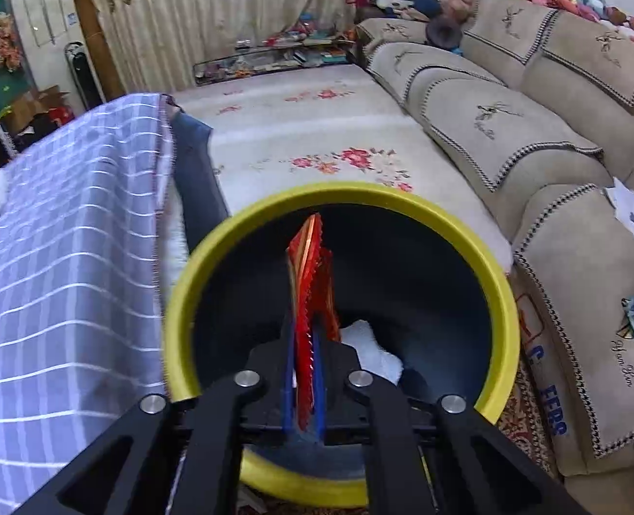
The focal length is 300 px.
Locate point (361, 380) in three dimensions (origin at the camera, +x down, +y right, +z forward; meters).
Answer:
(0.034, 0.013, 0.077)

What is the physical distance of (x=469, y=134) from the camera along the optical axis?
839 millimetres

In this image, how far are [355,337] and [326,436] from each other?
0.302 meters

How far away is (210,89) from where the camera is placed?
6.058 ft

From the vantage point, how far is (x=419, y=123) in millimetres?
1201

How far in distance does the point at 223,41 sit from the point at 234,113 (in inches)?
48.89

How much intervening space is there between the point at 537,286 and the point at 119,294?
824mm

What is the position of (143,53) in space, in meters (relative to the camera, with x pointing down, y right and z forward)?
(-1.786, -1.497, 1.818)

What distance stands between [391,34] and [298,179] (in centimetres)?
125.9

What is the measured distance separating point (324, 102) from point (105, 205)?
4.878 ft

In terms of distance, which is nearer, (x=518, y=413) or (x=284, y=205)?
(x=284, y=205)

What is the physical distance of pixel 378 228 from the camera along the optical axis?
0.832ft

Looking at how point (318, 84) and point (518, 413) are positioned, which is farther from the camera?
point (318, 84)

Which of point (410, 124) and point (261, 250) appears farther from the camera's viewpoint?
point (410, 124)

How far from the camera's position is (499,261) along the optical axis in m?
0.738

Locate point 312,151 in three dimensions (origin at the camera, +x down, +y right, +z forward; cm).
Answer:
(-41.9, -1.6, 113.1)

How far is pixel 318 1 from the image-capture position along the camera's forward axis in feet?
6.021

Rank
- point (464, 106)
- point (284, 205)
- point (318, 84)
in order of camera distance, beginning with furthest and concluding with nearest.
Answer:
point (318, 84), point (464, 106), point (284, 205)

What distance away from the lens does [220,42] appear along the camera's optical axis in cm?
198.7

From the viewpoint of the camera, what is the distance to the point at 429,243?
23.2 centimetres

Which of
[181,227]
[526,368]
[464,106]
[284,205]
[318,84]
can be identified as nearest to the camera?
[284,205]

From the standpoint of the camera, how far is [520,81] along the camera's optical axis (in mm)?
1024

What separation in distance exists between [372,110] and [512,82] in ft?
2.586
